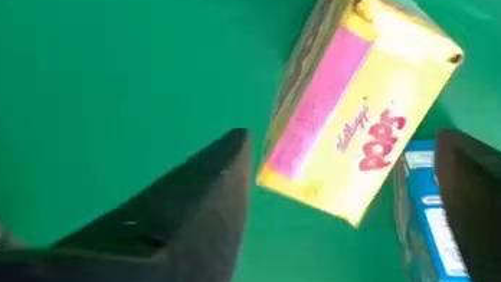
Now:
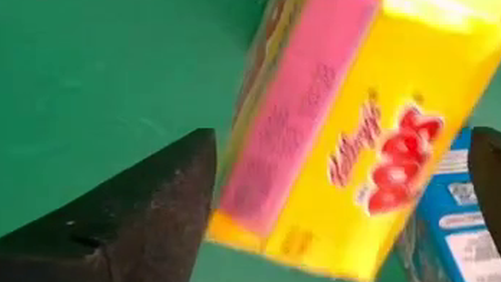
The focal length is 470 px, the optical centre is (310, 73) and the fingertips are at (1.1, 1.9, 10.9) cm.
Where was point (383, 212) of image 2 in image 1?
[369, 171]
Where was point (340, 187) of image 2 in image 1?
[342, 154]
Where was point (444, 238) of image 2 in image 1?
[423, 211]
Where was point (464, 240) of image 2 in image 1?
[438, 213]
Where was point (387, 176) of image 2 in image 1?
[371, 149]
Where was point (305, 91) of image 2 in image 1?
[324, 95]
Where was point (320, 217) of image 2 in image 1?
[328, 172]
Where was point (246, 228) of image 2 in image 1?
[282, 176]
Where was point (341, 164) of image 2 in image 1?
[343, 140]
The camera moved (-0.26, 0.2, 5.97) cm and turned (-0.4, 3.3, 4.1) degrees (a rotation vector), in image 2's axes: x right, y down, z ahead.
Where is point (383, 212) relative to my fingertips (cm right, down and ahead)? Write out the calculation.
Same point in image 1: (369, 171)
Lens distortion: small
Corrected for the turn = (369, 171) rotated by (0.4, -3.3, -4.1) degrees = (348, 164)
Parallax in y = 164 - 212 = -48 px
Pixels from centre = 164 - 73 = 91 px
Depth = (focal length * move down - pixels from centre * move ahead) / parallax = (470 * 0.2 - 91 * 5.97) / (-48) = (94 - 543.27) / (-48) = -449.27 / (-48) = 9.4 cm
Right of the camera = (x - centre x) * depth / focal length = (383 - 310) * 9.4 / 470 = 1.5 cm
Down from the camera = (y - centre y) * depth / focal length = (212 - 73) * 9.4 / 470 = 2.8 cm
Offset = (right, down, depth) - fingertips = (1.5, 2.8, 9.4) - (1.1, 1.9, 10.9) = (0.4, 0.9, -1.5) cm
Is that point where the fingertips would close? yes
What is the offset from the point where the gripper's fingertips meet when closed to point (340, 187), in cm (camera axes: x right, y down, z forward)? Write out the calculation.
Same point in image 1: (342, 154)
Lens distortion: small
Corrected for the turn = (342, 154) rotated by (0.4, -3.3, -4.1) degrees = (320, 149)
Parallax in y = 149 - 187 = -38 px
Pixels from centre = 149 - 73 = 76 px
Depth = (focal length * move down - pixels from centre * move ahead) / parallax = (470 * 0.2 - 76 * 5.97) / (-38) = (94 - 453.72) / (-38) = -359.72 / (-38) = 9.5 cm
Right of the camera = (x - centre x) * depth / focal length = (340 - 310) * 9.5 / 470 = 0.6 cm
Down from the camera = (y - centre y) * depth / focal length = (187 - 73) * 9.5 / 470 = 2.3 cm
Offset = (right, down, depth) - fingertips = (0.6, 2.3, 9.5) - (1.1, 1.9, 10.9) = (-0.5, 0.4, -1.4) cm
Is that point where the fingertips would close? yes
